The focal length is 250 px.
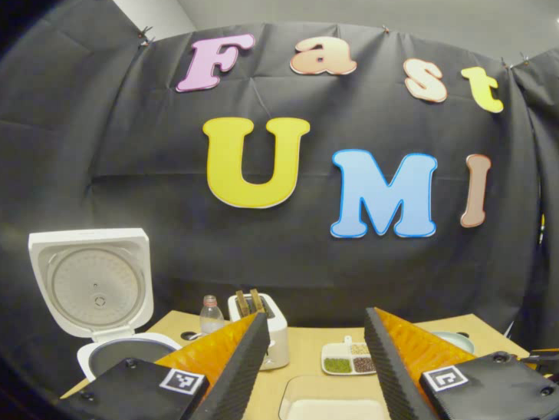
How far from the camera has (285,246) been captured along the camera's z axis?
78.4 cm

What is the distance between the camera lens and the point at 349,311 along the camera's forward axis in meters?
0.778

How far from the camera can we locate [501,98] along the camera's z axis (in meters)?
0.622

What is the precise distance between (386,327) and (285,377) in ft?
1.940

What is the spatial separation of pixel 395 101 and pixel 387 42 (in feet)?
1.166

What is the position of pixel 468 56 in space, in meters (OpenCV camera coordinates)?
(0.832, -0.824, 0.648)

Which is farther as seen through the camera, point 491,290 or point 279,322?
point 491,290

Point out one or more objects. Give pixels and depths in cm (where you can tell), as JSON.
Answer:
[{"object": "white rice cooker", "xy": [127, 354]}, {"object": "bottle", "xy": [212, 314], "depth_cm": 56.7}]

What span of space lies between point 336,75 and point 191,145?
59.0 cm

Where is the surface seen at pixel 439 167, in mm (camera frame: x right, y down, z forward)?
(552, -173, 707)

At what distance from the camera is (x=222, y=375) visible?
77mm

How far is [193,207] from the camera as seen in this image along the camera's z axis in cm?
79.8

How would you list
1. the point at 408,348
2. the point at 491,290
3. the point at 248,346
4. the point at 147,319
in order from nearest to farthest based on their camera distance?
the point at 408,348 → the point at 248,346 → the point at 147,319 → the point at 491,290

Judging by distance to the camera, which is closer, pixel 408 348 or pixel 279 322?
pixel 408 348

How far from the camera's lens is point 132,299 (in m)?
0.433

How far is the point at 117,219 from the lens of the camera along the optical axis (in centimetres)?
80.5

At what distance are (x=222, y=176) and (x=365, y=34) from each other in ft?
2.900

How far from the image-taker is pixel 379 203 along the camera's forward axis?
0.744 metres
